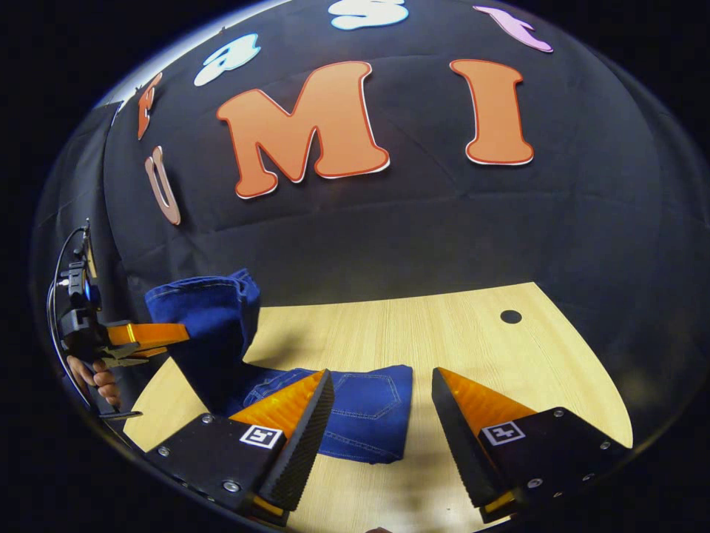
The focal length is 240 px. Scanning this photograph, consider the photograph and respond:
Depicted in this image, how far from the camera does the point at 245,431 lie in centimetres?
6.5

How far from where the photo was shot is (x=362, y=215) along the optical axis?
0.53 metres

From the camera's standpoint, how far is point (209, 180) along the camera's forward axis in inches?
20.26

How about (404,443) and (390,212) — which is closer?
(404,443)

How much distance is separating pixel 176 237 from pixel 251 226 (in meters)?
0.35

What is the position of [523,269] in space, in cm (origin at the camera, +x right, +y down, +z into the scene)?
(48.2, 0.7, 56.1)

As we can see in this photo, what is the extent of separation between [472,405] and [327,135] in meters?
0.52

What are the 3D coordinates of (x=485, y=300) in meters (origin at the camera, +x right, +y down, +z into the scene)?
(0.361, 0.108, 0.583)

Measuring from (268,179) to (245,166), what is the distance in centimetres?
7.6

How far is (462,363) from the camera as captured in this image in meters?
0.40

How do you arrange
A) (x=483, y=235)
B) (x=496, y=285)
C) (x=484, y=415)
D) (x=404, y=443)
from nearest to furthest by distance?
1. (x=484, y=415)
2. (x=404, y=443)
3. (x=483, y=235)
4. (x=496, y=285)

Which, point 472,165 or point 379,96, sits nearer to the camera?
point 379,96

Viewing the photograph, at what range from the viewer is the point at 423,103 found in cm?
35.1

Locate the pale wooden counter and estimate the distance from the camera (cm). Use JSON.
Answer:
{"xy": [493, 349], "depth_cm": 41.5}

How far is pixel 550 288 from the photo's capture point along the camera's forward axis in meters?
0.57

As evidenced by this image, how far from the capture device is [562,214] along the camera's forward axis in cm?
42.9

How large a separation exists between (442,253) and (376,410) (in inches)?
17.12

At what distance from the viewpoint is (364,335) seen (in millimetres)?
565
